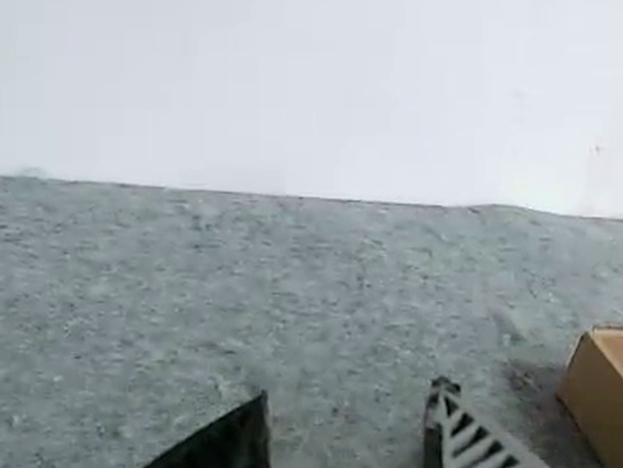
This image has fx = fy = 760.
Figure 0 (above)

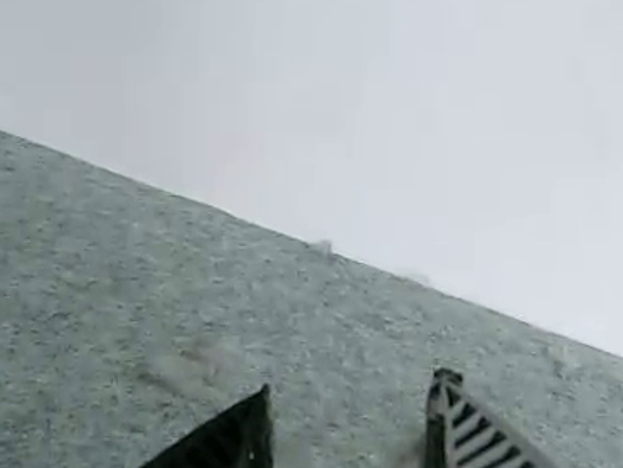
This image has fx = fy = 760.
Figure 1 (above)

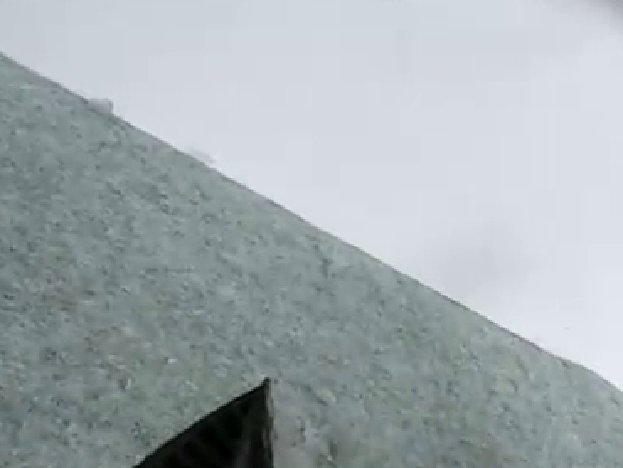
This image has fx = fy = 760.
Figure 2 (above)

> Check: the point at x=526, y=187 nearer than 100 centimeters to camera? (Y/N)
Y.
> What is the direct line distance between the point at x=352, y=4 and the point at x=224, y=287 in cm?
16.7 centimeters.
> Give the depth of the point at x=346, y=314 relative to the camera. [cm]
41.8 centimeters.
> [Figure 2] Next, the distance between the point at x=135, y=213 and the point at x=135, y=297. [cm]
6.4 centimeters.
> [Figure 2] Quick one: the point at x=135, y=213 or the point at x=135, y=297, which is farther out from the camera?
The point at x=135, y=213.
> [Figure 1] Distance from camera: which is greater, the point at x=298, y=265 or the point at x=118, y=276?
The point at x=298, y=265.
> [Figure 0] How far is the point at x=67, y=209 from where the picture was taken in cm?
41.3 centimeters.
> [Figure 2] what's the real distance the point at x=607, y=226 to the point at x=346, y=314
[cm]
19.4 centimeters.
